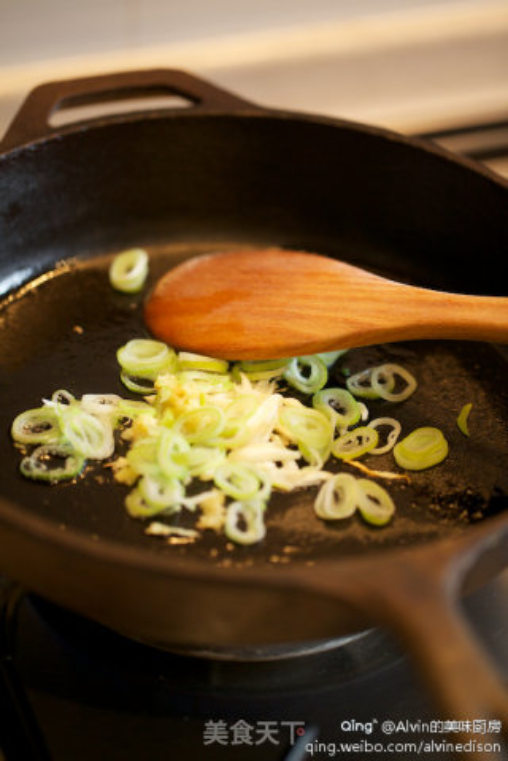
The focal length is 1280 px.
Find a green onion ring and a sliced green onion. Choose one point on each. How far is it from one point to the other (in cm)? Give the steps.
Green onion ring: pixel (421, 449), depth ≈ 47.5 cm
Sliced green onion: pixel (53, 463), depth ≈ 46.8 cm
Difference across the image ≈ 13.6 cm
Depth difference = 47.5 - 46.8 = 0.7 cm
Total distance = sqrt(difference across the image^2 + depth difference^2) = sqrt(13.6^2 + 0.7^2) = 13.6 cm
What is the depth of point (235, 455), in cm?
46.6
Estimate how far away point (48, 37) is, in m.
0.588
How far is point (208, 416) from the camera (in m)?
0.467
